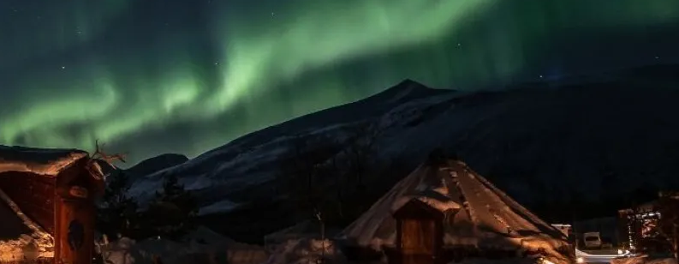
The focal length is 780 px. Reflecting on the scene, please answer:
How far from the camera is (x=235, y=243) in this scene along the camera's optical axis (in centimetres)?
4033

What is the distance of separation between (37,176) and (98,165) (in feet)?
3.33

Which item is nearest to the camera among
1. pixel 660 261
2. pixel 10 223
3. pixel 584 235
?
pixel 10 223

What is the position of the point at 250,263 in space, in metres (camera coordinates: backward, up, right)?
(-36.52, -6.22, -4.23)

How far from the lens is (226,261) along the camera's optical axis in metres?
36.8

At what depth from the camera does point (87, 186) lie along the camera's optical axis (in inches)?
506

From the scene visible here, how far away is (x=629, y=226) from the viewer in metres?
48.1

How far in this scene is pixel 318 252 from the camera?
25725mm

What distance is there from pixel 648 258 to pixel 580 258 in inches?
385

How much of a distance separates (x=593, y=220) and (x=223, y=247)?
121 feet

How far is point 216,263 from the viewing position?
3620cm

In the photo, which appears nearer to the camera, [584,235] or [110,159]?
[110,159]

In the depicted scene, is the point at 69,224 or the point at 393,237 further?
the point at 393,237

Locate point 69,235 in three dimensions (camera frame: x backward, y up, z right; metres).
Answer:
(-12.37, -1.68, -4.39)

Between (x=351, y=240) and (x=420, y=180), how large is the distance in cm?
327

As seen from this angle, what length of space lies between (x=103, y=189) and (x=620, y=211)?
43044 millimetres

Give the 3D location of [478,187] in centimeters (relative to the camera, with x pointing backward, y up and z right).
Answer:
(-2642, -186, 462)

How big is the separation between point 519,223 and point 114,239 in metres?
19.4

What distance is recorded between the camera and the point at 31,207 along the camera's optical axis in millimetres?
12730

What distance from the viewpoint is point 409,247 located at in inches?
946

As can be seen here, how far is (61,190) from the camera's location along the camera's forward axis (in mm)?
12288

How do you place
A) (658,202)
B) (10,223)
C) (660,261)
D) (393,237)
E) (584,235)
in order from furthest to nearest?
(584,235), (658,202), (660,261), (393,237), (10,223)

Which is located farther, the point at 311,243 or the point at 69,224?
the point at 311,243
